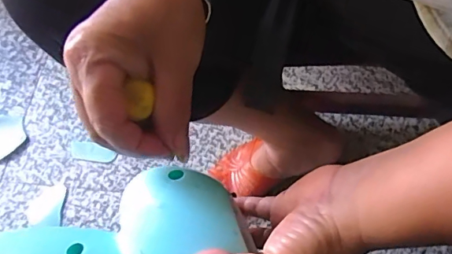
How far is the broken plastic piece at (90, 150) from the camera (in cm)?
71.1
